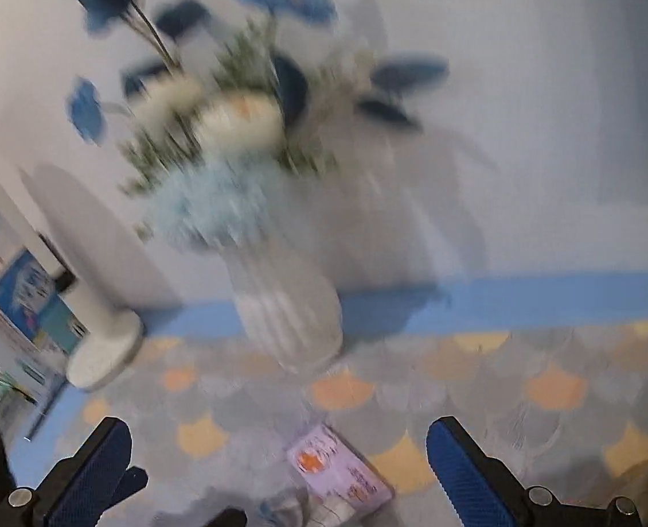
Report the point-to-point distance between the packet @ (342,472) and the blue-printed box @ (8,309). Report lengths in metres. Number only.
0.527

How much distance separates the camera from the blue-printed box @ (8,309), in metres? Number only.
0.373

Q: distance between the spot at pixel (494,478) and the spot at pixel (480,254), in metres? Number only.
0.304

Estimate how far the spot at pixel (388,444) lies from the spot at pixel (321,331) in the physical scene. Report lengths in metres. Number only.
0.111

